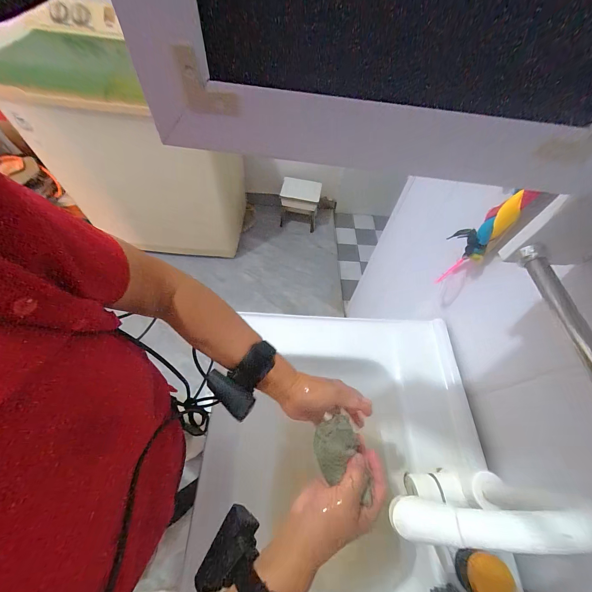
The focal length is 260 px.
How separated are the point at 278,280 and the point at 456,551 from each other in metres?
1.332

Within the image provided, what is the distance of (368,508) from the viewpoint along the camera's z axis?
291 millimetres

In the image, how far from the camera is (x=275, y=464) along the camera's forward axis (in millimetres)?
508

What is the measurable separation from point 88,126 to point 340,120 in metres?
1.092

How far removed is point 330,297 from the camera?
1.554 meters

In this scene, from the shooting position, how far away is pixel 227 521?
28.8cm

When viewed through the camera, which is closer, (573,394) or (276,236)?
(573,394)

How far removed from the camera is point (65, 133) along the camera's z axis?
90.5 centimetres

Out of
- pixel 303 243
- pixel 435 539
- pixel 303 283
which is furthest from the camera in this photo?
pixel 303 243

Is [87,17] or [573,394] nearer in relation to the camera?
[573,394]

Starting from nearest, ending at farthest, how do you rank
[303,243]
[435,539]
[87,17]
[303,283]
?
[435,539] → [87,17] → [303,283] → [303,243]

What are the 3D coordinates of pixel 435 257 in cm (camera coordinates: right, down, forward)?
(57.4, -15.8, 107.9)

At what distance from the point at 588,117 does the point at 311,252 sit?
156.4 cm

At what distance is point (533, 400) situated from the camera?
0.396 m

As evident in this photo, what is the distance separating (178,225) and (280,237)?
680 millimetres

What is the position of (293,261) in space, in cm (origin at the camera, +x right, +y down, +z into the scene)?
(-1.4, -21.7, 166.8)

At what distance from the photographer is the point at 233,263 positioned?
160.6cm

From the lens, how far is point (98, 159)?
0.973m

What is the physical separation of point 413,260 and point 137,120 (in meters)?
1.157

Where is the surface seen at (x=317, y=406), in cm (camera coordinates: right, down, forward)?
(2.8, 14.2, 33.6)

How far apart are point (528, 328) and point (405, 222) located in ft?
2.313

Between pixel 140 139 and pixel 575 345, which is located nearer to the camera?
pixel 575 345

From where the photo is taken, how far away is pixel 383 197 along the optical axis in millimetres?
1758
